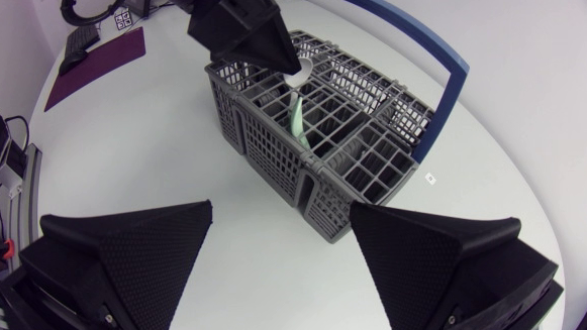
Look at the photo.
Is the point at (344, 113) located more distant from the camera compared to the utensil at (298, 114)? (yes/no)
yes
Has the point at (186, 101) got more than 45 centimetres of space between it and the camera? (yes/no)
no
